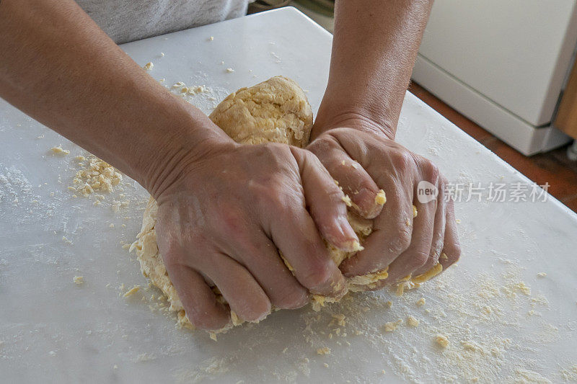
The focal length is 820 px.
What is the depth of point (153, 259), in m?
0.537
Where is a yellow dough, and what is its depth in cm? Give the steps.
Location: (253, 126)
Edge pixels: (179, 323), (298, 87)
Span in pixels = sqrt((298 - 179)^2 + (323 - 87)^2) = 264 px
Real span: about 19.0 cm
Depth = focal length * real span / span in pixels = 820 * 19.0 / 264 = 59.0 cm
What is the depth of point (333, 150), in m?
0.540
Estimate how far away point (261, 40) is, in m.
0.790
